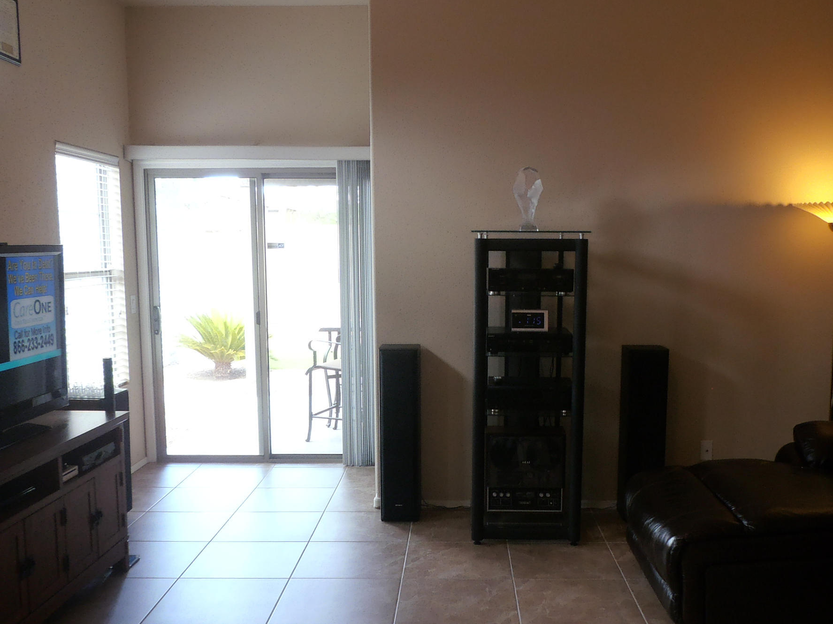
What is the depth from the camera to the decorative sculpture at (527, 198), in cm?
438.6
